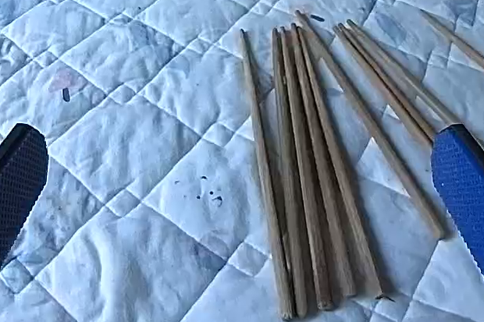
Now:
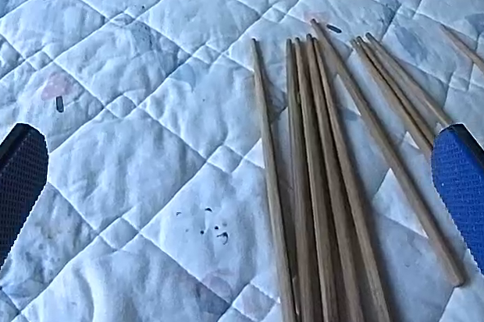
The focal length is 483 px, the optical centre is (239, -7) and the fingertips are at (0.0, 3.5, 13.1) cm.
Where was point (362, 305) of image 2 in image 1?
[349, 258]
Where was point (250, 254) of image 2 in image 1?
[243, 215]
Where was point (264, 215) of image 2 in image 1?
[255, 180]
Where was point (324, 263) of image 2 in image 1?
[312, 222]
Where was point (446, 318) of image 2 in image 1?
[431, 269]
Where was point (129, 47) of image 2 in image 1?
[128, 43]
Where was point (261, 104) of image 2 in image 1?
[250, 86]
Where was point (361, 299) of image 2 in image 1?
[348, 253]
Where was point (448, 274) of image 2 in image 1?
[431, 229]
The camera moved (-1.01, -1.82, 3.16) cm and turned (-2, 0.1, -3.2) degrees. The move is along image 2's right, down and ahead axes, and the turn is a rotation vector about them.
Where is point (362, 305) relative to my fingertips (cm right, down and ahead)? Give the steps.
Same point in image 1: (349, 258)
Lens distortion: too large to triangulate
Estimated depth ≈ 19.1 cm
Right of the camera ≈ 5.9 cm
Down from the camera ≈ 15.0 cm
From the fingertips = (right, down, depth) - fingertips = (5.9, 15.0, 19.1) - (0.0, 3.5, 13.1) = (5.9, 11.5, 6.0) cm
Would closing now pinch that exact spot? no
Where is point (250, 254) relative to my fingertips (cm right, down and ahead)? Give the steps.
Same point in image 1: (243, 215)
Lens distortion: too large to triangulate
Estimated depth ≈ 21.9 cm
Right of the camera ≈ 0.6 cm
Down from the camera ≈ 13.3 cm
From the fingertips = (right, down, depth) - fingertips = (0.6, 13.3, 21.9) - (0.0, 3.5, 13.1) = (0.6, 9.8, 8.8) cm
Would closing now pinch that exact spot? no
